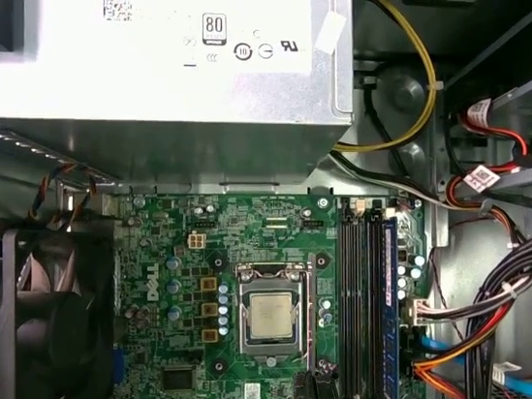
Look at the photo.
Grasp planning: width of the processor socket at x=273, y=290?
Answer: Looks like 49 mm.
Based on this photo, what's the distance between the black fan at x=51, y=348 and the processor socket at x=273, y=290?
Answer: Just about 146 mm.
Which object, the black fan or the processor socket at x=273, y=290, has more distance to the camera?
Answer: It's the processor socket.
